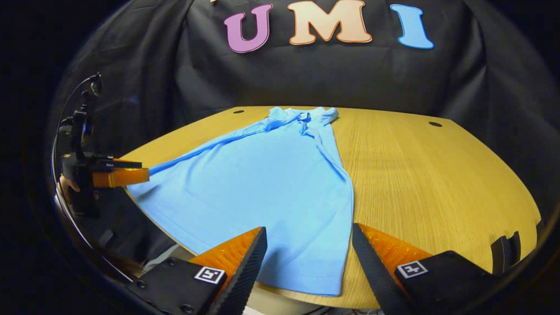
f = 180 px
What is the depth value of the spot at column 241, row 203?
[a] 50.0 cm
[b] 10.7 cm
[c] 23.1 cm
c
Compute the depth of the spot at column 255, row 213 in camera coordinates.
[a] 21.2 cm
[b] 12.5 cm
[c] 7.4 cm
a
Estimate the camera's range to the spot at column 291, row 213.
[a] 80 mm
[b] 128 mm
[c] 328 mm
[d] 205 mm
d
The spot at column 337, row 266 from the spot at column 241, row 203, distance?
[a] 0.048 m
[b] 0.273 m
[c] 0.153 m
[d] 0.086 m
c
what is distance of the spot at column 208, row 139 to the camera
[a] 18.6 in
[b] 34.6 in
a
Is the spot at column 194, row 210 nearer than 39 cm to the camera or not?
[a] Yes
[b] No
a
